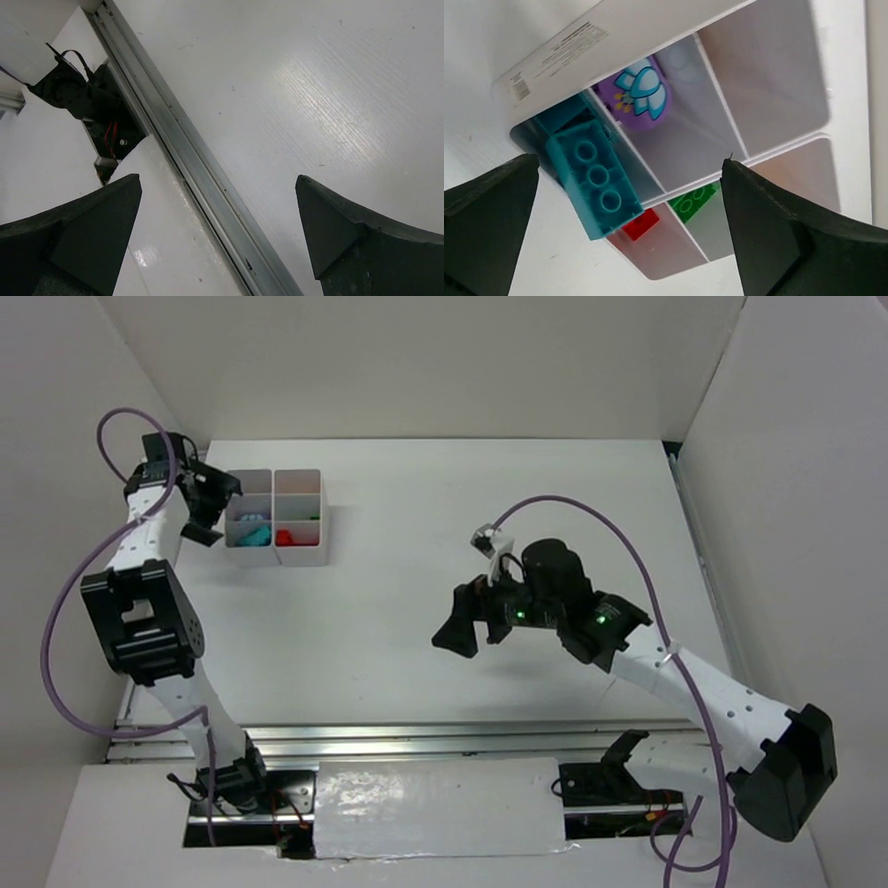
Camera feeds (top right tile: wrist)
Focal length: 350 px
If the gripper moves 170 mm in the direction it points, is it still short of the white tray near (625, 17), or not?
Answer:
nope
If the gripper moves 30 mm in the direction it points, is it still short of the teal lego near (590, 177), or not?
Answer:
nope
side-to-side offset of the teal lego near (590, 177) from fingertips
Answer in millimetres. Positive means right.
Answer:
-21
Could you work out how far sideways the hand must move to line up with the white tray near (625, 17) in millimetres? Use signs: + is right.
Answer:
-4
